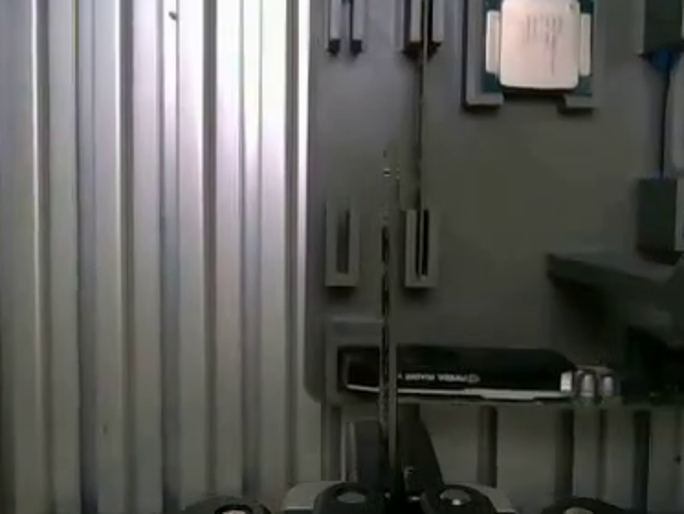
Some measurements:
> How far away from the viewer does the spot at (228,441) sit?
14.1 inches.
> distance camera the spot at (420,52)
12.9 inches.
> Is the spot at (631,283) more in the foreground than the spot at (37,189)?
Yes.
> What depth does the camera see the spot at (189,480) at?
14.1 inches.
> Does the spot at (4,303) sit beyond the 30 inches mark from the camera?
No.
